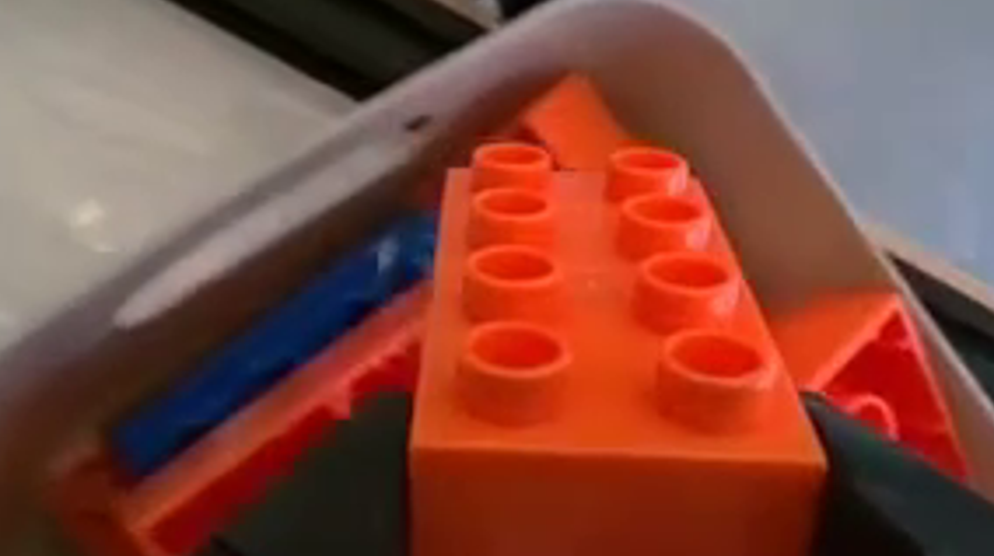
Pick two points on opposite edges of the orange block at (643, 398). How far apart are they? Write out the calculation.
Physical span ~ 3.2 cm
Opposite edges: (419, 390), (801, 404)
Apparent span = sqrt((801 - 419)**2 + (404 - 390)**2) = 382 px
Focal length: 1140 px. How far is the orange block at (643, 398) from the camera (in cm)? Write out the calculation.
Depth = focal length * physical span / apparent span = 1140 * 3.2 / 382 = 9.5 cm
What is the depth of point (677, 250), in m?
0.12
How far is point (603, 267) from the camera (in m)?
0.12
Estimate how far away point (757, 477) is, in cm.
8.8
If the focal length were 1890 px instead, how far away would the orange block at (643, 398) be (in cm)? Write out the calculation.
Depth = focal length * physical span / apparent span = 1890 * 3.2 / 382 = 15.8 cm
